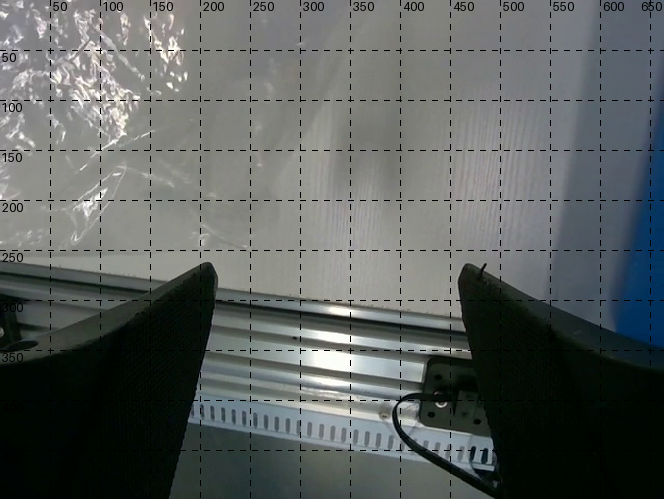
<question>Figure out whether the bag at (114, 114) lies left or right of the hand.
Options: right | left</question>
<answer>left</answer>
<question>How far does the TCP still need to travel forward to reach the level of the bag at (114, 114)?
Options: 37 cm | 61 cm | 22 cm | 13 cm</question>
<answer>22 cm</answer>
